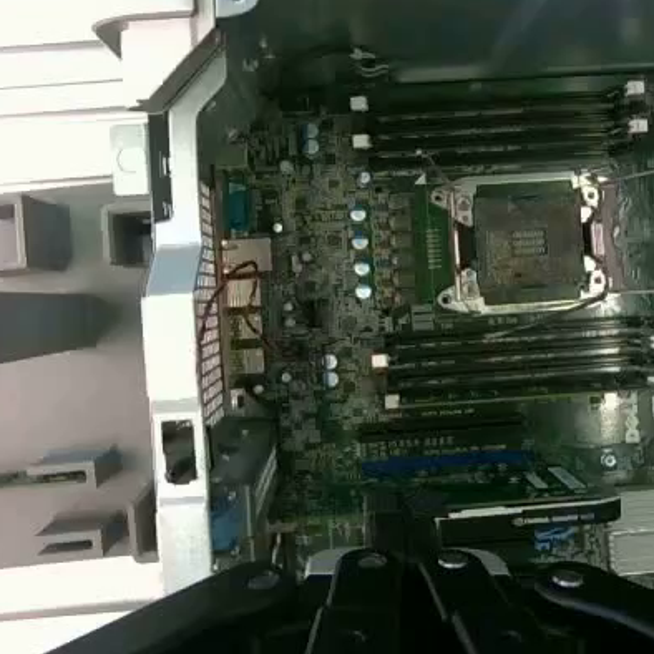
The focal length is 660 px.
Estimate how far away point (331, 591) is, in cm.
10.5
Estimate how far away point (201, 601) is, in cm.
10.2
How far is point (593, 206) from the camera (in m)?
0.359
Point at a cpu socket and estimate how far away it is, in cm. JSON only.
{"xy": [522, 233], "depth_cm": 35.9}
